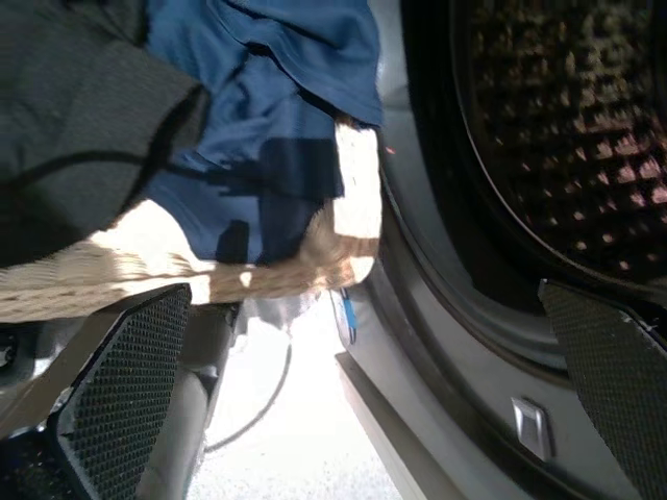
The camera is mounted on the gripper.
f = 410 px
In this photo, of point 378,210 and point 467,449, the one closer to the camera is point 467,449.
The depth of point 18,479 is 55 millimetres.
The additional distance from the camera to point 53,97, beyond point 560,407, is 61 millimetres.
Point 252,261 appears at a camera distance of 289 millimetres.
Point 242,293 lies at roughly 271 millimetres from the camera.
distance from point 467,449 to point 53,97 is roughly 305 millimetres
